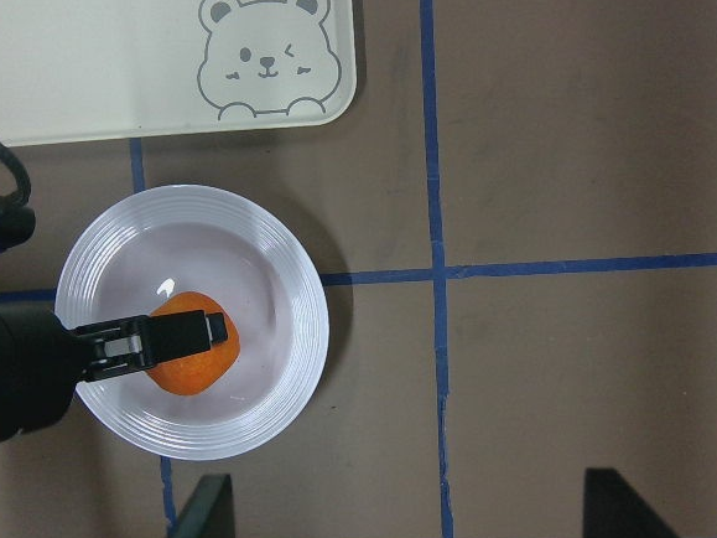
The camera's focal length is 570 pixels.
Quick check: how far is point (13,301) from point (39,500), in cm?
18.3

Is point (622,534) nearer the camera than point (39,500) is? (yes/no)
Yes

Compute the depth of point (154,47) in camera coordinates. Use cm.
46.4

Give the depth of point (576,93) relative to the camera. Use cm.
44.2

Distance, point (622,534) to point (154,47), in cm?
47.0

What distance separates point (13,301) from the camera, in cm?
50.1

Estimate, in the real 3D scene, the distance from point (140,78) to point (483,409). Use cm.
39.1

